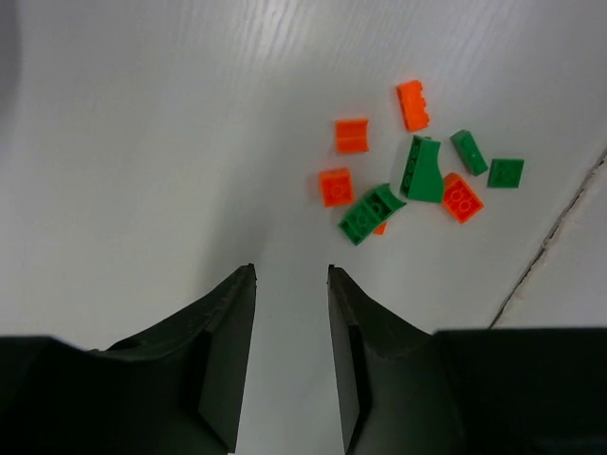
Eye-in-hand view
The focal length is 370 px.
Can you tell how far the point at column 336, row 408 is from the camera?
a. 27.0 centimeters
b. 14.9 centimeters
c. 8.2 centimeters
a. 27.0 centimeters
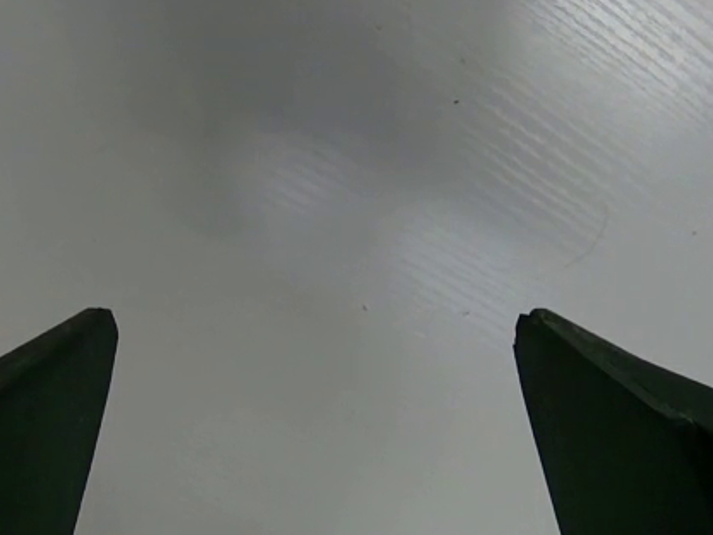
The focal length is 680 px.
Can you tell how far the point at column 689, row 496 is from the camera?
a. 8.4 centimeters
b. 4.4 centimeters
a. 8.4 centimeters
